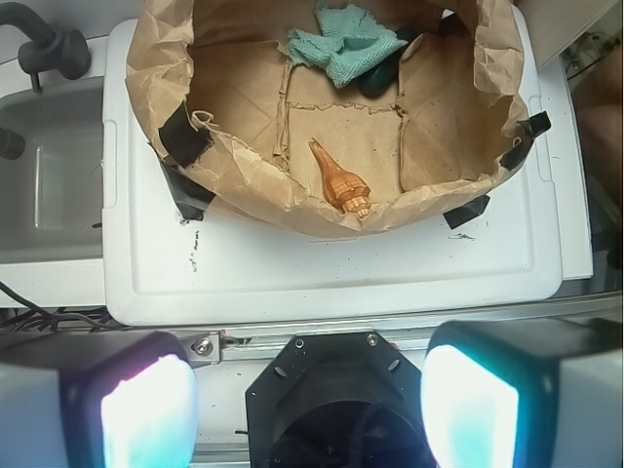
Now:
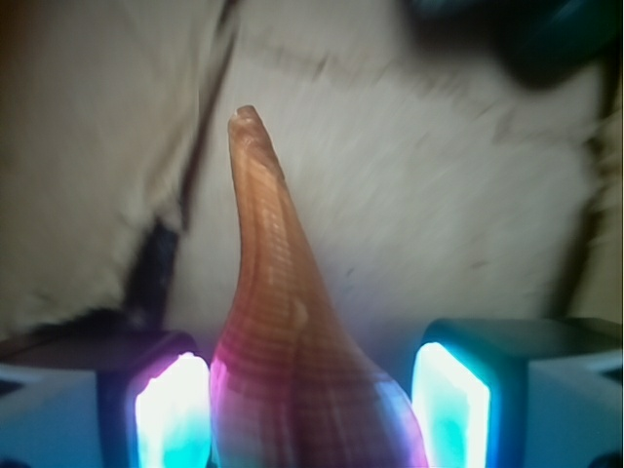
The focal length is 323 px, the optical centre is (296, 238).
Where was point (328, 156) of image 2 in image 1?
[323, 131]
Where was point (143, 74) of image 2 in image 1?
[266, 121]
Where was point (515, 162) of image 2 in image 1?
[375, 119]
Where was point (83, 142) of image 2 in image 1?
[253, 143]
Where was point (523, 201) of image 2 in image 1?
[381, 129]
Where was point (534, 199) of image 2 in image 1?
[384, 127]
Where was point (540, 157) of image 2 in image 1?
[382, 115]
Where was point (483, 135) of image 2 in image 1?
[364, 114]
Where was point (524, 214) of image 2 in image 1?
[382, 132]
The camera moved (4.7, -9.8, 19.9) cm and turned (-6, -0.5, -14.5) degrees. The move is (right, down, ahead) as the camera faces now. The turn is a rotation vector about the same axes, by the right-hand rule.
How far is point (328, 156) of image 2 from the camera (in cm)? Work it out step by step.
In image 1: (323, 131)
Lens distortion: small
With the camera's turn undone = (323, 131) rotated by (6, 0.5, 14.5) degrees = (358, 103)
Disparity in y = 103 - 156 = -53 px
Pixels from centre = 103 - 238 = -135 px
Depth = (focal length * move down - pixels from centre * move ahead) / disparity = (323 * (-9.8) - (-135) * 19.9) / (-53) = (-3165.4 - (-2686.5)) / (-53) = -478.9 / (-53) = 9.0 cm
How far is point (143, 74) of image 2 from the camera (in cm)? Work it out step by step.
In image 1: (266, 121)
Lens distortion: too large to triangulate
Depth: about 8.0 cm
